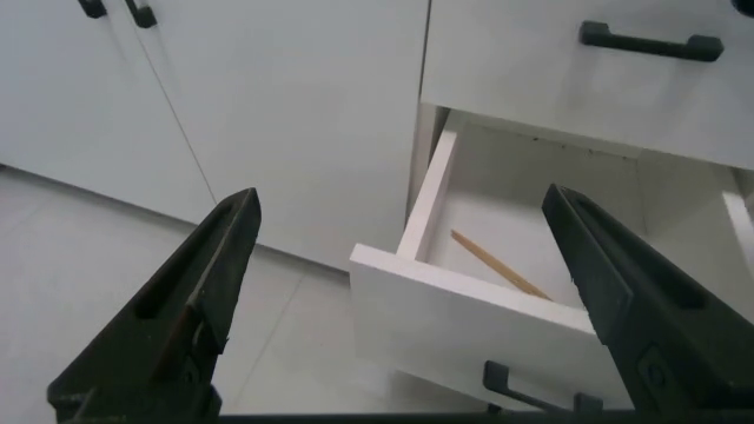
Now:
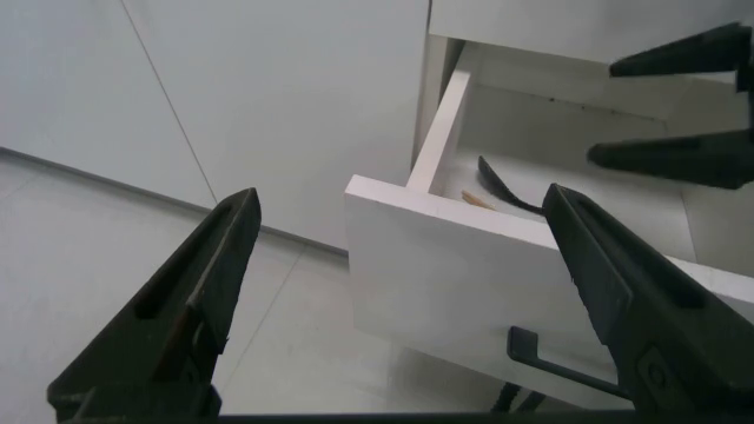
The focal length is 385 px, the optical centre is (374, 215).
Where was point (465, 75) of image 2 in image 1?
[453, 135]
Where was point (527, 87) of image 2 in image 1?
[512, 127]
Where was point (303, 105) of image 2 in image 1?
[310, 151]
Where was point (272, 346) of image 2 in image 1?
[279, 361]
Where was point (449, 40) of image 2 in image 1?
[437, 107]
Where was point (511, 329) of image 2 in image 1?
[487, 363]
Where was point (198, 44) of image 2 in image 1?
[216, 97]
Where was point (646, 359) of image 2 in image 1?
on the gripper
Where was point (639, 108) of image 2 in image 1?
[613, 148]
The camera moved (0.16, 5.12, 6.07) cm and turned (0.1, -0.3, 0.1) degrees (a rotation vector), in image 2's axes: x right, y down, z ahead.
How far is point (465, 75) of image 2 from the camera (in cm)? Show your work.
Same point in image 1: (453, 135)
Lens distortion: small
Corrected for the turn = (453, 135) rotated by (-0.1, 0.3, -0.1) degrees = (455, 135)
Parallax in y = 135 − 75 = 60 px
Pixels from centre = 135 − 215 = -80 px
Depth = (focal length × move down − pixels from centre × move ahead) ÷ parallax = (385 × 5.12 − (-80) × 6.07) ÷ 60 = (1971.2 − (-485.6)) ÷ 60 = 2456.8 ÷ 60 = 40.9 cm
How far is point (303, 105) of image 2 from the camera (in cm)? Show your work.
Same point in image 1: (310, 151)
Lens distortion: small
Corrected for the turn = (310, 151) rotated by (-0.1, 0.3, -0.1) degrees = (312, 152)
Parallax in y = 152 − 105 = 47 px
Pixels from centre = 152 − 215 = -63 px
Depth = (focal length × move down − pixels from centre × move ahead) ÷ parallax = (385 × 5.12 − (-63) × 6.07) ÷ 47 = (1971.2 − (-382.41)) ÷ 47 = 2353.61 ÷ 47 = 50.1 cm
